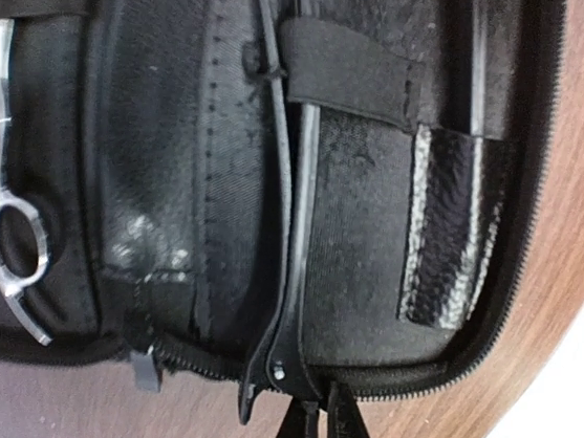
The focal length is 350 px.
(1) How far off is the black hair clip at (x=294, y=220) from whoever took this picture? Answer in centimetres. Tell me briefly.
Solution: About 8.6 centimeters from the camera.
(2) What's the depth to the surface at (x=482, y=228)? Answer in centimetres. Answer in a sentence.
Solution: The surface at (x=482, y=228) sits about 8.8 centimeters away.
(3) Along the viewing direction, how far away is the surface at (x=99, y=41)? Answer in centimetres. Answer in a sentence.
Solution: It's about 7.2 centimeters away.
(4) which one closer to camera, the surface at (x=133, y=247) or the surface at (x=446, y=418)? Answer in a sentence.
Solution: The surface at (x=133, y=247) is closer to the camera.
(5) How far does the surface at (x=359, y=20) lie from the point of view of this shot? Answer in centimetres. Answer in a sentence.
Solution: Its depth is about 7.6 centimeters.
